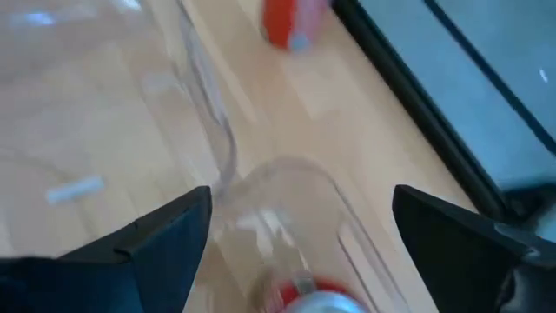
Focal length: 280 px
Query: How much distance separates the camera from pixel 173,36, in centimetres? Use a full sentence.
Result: Measured from the camera, pixel 173,36 is 30.2 cm away.
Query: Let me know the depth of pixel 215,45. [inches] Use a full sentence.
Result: The depth of pixel 215,45 is 12.0 in.
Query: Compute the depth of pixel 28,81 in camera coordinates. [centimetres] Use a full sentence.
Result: Seen from the camera, pixel 28,81 lies at a depth of 26.8 cm.
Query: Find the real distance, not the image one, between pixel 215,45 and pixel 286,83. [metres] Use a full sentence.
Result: Measured point to point, pixel 215,45 and pixel 286,83 are 0.087 m apart.
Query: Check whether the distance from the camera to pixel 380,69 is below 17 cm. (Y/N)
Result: N
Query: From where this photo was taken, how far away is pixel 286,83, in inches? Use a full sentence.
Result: In camera coordinates, pixel 286,83 has a depth of 11.9 in.
